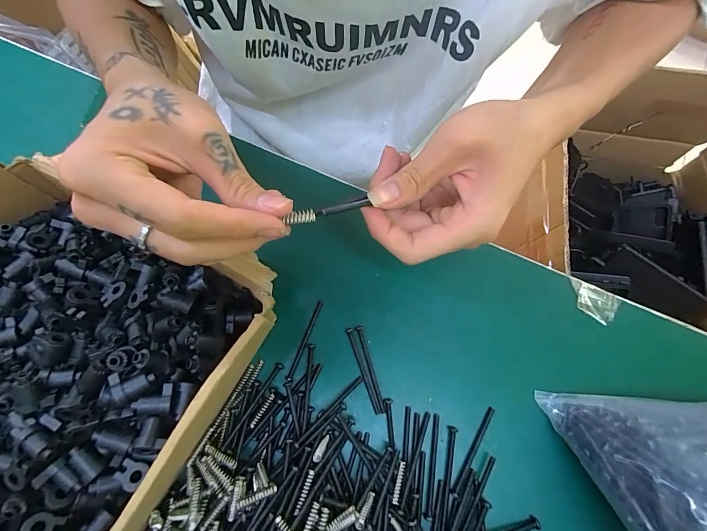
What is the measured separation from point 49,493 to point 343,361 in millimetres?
175

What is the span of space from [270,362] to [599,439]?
21.5 cm

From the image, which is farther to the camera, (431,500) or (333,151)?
(333,151)

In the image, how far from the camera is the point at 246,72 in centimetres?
28.1

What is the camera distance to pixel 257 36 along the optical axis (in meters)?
0.26

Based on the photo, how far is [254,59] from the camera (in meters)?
0.27

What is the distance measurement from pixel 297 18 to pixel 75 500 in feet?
1.08

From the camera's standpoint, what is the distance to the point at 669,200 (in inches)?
30.09

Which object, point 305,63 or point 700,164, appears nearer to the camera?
point 305,63

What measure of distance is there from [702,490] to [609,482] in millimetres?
39

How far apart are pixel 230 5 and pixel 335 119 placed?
13.4 centimetres

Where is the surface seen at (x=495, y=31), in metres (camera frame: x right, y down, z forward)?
(0.098, -0.162, 0.229)

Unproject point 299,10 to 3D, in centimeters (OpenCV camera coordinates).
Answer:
(-3.8, -17.8, 22.7)

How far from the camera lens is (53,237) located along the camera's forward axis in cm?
21.9

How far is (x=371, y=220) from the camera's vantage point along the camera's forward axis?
18.9 centimetres

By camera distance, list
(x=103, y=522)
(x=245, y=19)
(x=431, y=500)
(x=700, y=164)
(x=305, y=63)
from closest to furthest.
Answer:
(x=103, y=522) < (x=431, y=500) < (x=245, y=19) < (x=305, y=63) < (x=700, y=164)

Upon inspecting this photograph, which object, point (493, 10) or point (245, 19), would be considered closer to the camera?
point (493, 10)

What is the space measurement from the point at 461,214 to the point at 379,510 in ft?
0.61

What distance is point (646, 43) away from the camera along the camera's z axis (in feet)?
0.76

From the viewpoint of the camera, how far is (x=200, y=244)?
0.15 meters

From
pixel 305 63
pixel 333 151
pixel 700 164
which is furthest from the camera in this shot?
pixel 700 164

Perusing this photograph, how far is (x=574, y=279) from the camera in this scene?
0.856 ft

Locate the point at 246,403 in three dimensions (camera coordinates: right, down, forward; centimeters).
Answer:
(-7.4, 9.5, 22.4)
